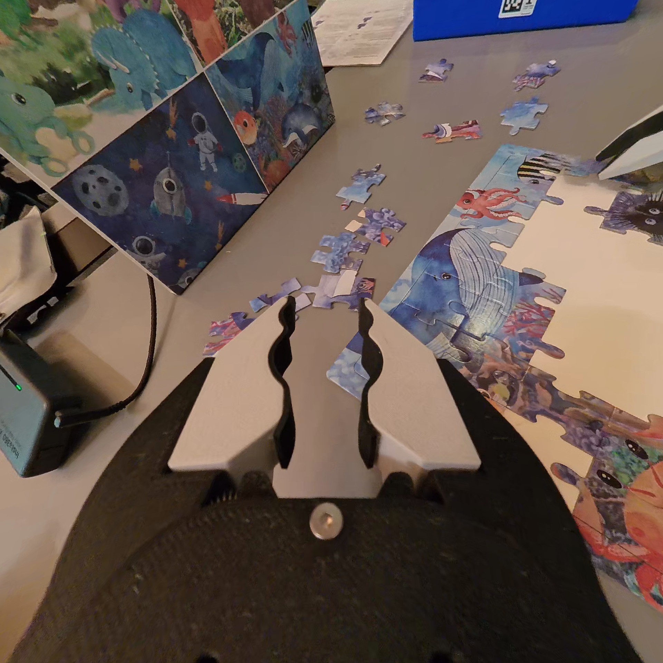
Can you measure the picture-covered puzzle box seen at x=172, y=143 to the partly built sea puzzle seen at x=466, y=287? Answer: roughly 25.8 centimeters
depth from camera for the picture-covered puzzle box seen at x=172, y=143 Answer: roughly 22.1 centimeters
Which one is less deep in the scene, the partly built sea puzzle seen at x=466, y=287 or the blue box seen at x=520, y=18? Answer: the partly built sea puzzle
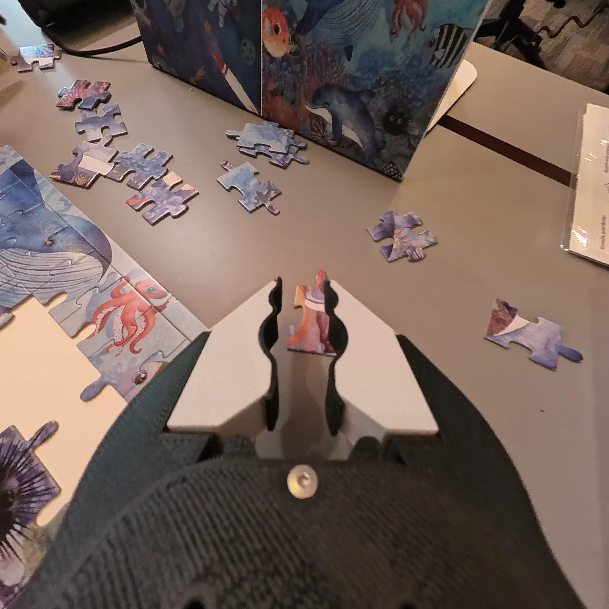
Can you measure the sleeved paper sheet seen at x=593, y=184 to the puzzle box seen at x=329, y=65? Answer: roughly 25.7 centimeters
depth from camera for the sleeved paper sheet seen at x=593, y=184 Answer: roughly 23.2 centimeters
